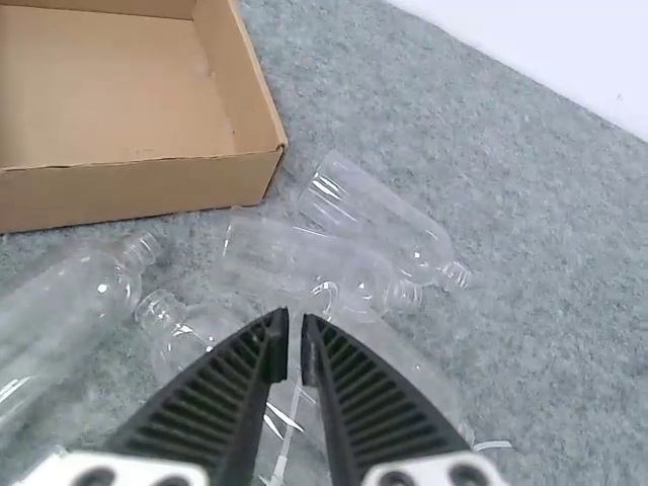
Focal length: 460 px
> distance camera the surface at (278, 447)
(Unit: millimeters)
210mm
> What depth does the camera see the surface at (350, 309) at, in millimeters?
255mm
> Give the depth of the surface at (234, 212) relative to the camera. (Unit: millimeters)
261mm
